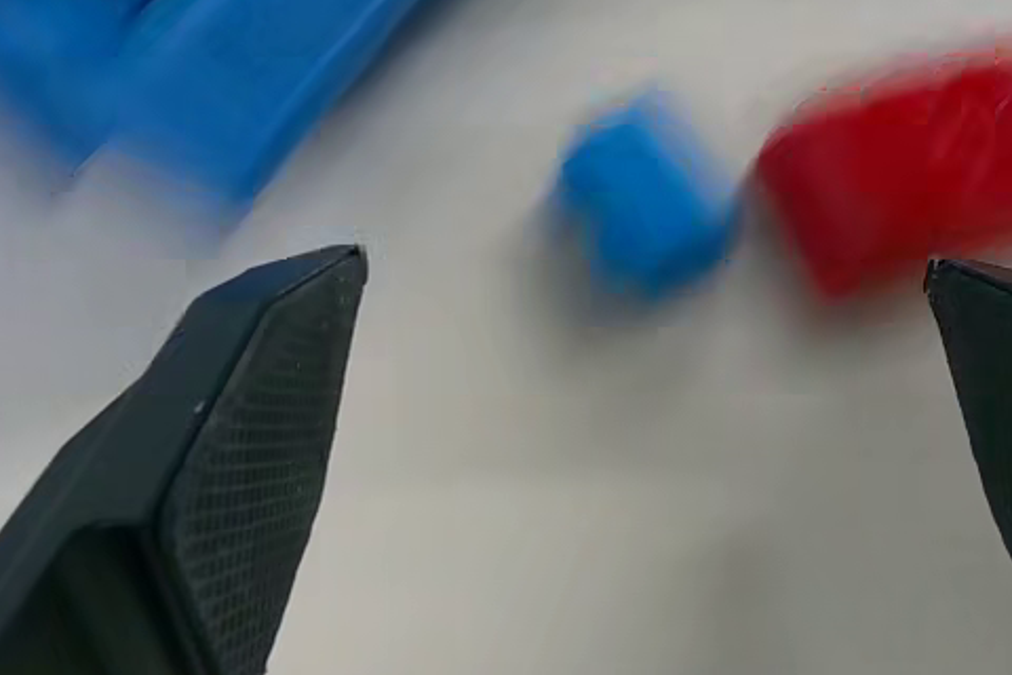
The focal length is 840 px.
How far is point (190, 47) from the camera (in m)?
0.14
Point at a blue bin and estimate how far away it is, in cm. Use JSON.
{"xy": [230, 39], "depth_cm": 14.8}
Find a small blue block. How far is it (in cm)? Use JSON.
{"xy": [646, 203], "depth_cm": 14.7}
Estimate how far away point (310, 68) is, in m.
0.16
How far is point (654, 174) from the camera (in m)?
0.15
